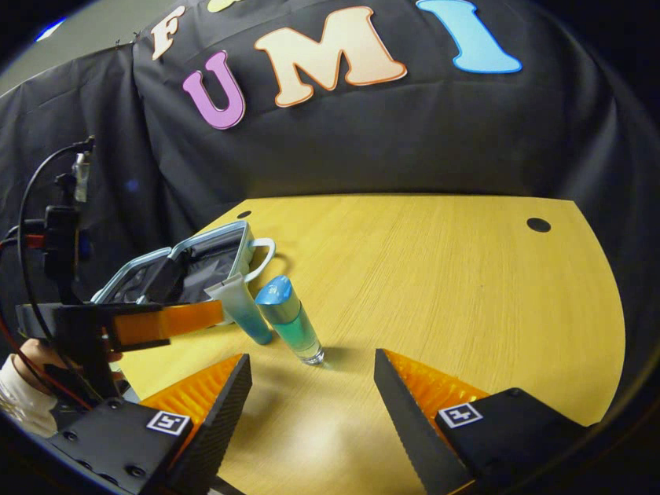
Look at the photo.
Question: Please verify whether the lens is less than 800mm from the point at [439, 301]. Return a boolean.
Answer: True

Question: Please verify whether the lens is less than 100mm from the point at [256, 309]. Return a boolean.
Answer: False

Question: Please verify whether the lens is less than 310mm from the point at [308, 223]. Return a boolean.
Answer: False

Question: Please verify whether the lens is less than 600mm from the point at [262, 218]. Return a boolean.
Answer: False

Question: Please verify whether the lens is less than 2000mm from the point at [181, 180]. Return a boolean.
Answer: True

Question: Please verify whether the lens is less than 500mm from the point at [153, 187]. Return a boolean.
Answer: False

